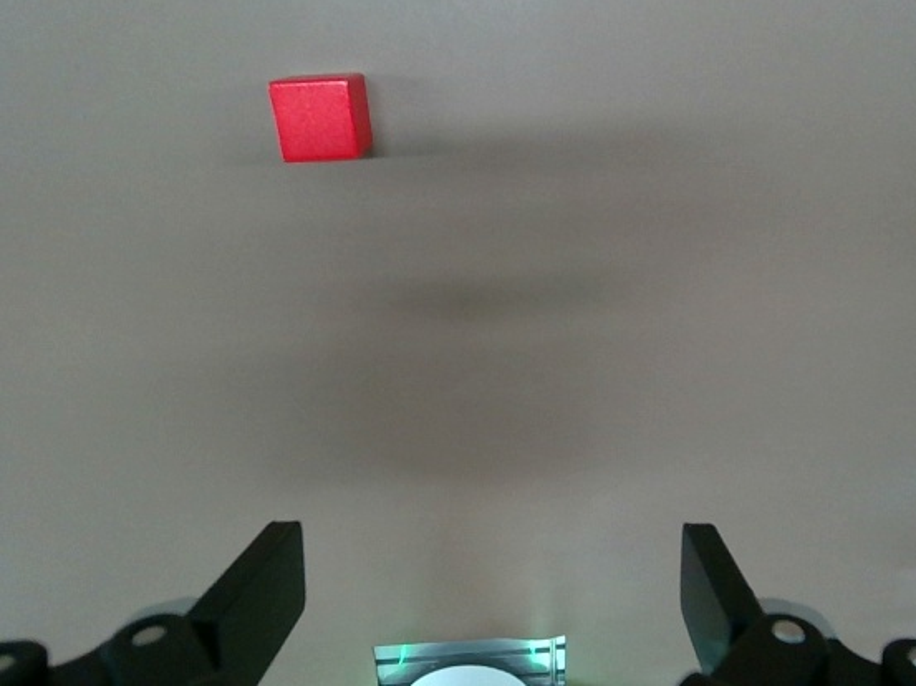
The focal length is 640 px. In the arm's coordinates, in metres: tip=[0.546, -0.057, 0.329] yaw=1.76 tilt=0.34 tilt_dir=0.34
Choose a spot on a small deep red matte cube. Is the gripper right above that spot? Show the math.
Small deep red matte cube: at (318, 110)
Going straight down, the gripper lands at: (495, 190)
Error right in the image ≈ -0.105 m
Error up in the image ≈ 0.067 m
Image right, in the arm's axes = (cos(yaw), sin(yaw)) = (cos(1.76), sin(1.76)) = (-0.188, 0.982)
Image up, in the arm's axes = (-sin(yaw), cos(yaw)) = (-0.982, -0.188)
Move = error right * image right + error up * image up = -0.105 * (-0.188, 0.982) + 0.067 * (-0.982, -0.188) = (-0.046, -0.116) m
Goal = tip + move = (0.546, -0.057) + (-0.046, -0.116) = (0.500, -0.173) m
Length of the move = sqrt((-0.046)^2 + (-0.116)^2) = 0.125 m
Lined up (within 0.02 m)? 0.125 >= 0.02, so no
